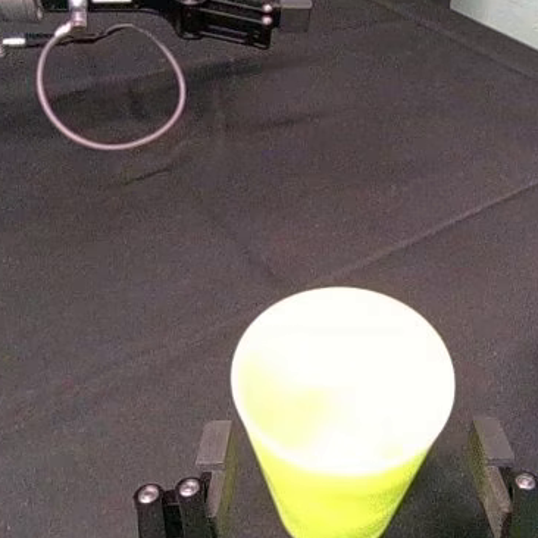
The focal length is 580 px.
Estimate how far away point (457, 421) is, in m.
0.247
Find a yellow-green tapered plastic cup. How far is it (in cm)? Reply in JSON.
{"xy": [343, 382], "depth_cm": 20.0}
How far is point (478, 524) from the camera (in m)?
0.215
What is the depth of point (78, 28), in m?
0.307
